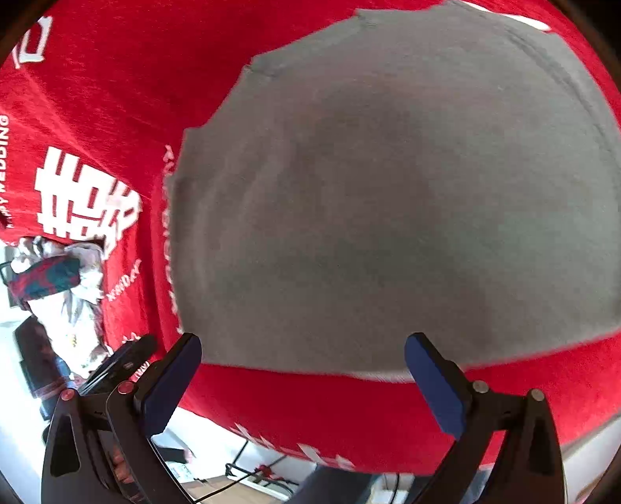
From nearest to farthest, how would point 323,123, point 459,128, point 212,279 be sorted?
point 459,128
point 323,123
point 212,279

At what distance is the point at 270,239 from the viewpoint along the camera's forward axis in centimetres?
17.1

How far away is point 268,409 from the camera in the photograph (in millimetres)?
213

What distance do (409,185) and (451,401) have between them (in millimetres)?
110

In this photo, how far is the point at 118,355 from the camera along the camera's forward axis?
140 millimetres

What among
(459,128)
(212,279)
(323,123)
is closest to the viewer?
(459,128)

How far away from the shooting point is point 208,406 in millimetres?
287

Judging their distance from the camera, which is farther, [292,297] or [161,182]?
[161,182]

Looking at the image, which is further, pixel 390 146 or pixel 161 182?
pixel 161 182

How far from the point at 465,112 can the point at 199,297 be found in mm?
265

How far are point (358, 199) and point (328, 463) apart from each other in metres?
0.278

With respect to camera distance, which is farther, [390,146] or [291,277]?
[291,277]

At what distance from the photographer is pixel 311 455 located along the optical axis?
20.2 cm

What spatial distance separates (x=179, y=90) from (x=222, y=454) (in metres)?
1.763

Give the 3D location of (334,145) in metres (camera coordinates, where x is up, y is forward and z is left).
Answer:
(0.072, 0.153, -0.017)

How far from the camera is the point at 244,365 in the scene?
0.644 ft

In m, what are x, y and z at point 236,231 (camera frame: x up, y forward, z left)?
(0.017, 0.189, 0.060)

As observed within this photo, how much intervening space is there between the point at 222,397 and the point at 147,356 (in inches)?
5.61

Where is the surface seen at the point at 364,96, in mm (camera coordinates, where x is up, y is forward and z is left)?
(111, 144, -39)

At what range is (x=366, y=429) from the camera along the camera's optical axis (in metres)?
0.160

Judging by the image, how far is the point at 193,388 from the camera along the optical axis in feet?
0.975

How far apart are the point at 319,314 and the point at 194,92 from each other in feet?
0.940

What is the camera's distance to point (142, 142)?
27.9 centimetres
